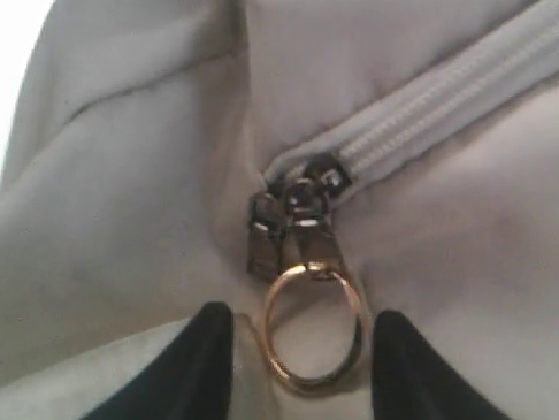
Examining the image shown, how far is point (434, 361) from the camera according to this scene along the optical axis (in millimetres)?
94

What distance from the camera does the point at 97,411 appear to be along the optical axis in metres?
0.079

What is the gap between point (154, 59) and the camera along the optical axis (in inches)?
5.61

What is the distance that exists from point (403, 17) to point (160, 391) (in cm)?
9.6

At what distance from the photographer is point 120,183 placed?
0.143 meters

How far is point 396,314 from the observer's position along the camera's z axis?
0.113 metres

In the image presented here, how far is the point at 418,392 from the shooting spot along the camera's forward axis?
0.086 m

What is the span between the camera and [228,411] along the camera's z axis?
112 mm

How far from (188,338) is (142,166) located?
0.192 ft

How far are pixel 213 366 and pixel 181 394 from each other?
0.049 ft

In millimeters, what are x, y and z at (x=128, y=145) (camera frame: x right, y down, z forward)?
(-38, -16, 143)

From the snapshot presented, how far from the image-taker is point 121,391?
0.084m

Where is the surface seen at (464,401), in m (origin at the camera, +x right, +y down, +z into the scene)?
(0.027, 0.028, 0.083)

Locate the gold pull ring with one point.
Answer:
(309, 383)

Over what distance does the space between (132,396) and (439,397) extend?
44 millimetres
